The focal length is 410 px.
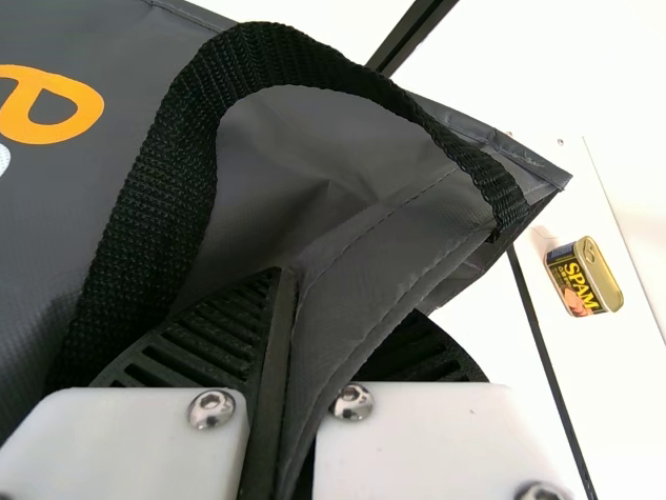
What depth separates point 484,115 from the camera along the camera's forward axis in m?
0.578

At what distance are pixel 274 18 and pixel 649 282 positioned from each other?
668 mm

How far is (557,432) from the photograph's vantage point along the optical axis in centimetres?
45.3

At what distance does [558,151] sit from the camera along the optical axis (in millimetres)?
653

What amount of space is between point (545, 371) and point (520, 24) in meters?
0.383

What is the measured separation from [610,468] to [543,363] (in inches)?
5.50

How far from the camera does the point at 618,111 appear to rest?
2.159 ft

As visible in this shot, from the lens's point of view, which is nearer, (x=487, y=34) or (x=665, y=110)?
(x=487, y=34)

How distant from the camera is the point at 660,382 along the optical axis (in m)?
0.575

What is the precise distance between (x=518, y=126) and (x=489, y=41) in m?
0.223

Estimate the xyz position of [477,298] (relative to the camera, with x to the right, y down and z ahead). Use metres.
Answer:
(0.162, 0.054, 0.460)

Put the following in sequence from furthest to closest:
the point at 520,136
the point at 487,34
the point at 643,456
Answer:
the point at 520,136, the point at 643,456, the point at 487,34

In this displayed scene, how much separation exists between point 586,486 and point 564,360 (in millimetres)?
133

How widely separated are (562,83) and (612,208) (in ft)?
0.851

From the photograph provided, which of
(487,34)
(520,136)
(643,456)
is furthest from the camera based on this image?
(520,136)

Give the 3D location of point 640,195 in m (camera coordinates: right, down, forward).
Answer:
(0.490, -0.087, 0.645)

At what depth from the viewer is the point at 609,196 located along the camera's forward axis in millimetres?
683

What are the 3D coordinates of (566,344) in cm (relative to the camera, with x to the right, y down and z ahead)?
(29.0, 11.7, 50.6)

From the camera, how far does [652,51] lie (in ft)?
1.691

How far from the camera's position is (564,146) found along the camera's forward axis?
2.186 feet

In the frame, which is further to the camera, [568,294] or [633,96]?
[633,96]

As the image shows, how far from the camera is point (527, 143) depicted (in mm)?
617

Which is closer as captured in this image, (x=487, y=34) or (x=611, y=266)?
(x=487, y=34)
